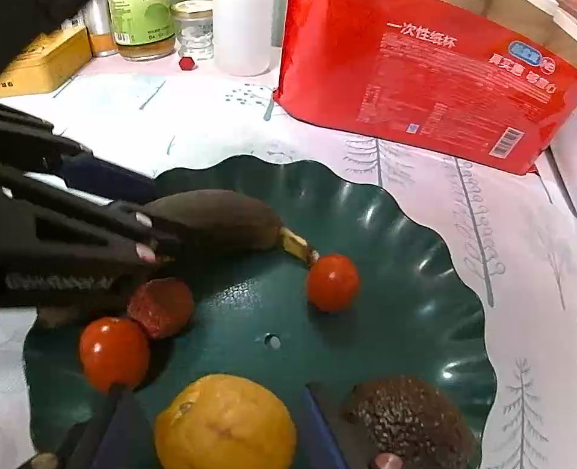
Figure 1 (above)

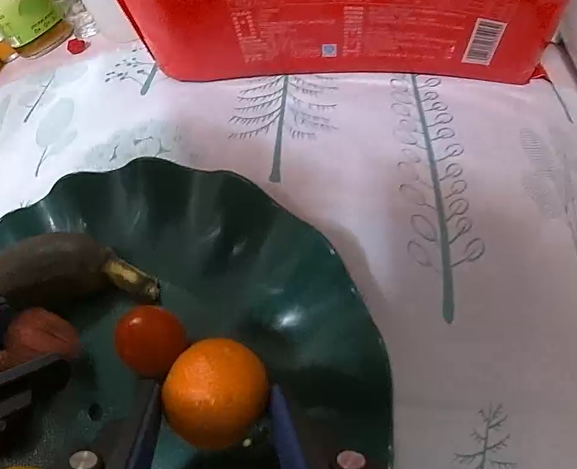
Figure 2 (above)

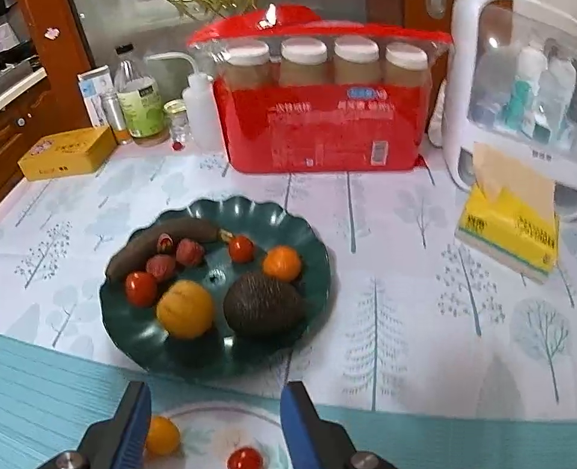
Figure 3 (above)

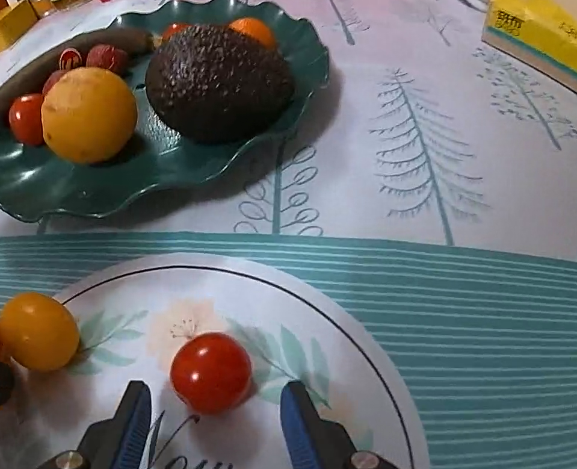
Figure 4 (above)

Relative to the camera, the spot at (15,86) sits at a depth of 196 millimetres.
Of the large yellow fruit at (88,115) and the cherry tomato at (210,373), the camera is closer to the cherry tomato.
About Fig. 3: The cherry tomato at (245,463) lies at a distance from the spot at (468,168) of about 462 millimetres.
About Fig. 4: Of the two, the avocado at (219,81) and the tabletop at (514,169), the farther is the tabletop.
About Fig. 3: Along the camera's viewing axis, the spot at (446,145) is 529 millimetres out.
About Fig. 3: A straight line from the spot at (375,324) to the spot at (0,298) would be 471 millimetres long.
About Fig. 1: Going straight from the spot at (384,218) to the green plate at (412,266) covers 35 millimetres.
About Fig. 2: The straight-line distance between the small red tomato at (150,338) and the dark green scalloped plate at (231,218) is 61 millimetres.
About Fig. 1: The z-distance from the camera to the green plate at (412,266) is 213 millimetres.
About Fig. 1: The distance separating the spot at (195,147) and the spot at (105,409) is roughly 229 millimetres.
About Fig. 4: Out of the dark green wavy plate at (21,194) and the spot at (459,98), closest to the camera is the dark green wavy plate at (21,194).
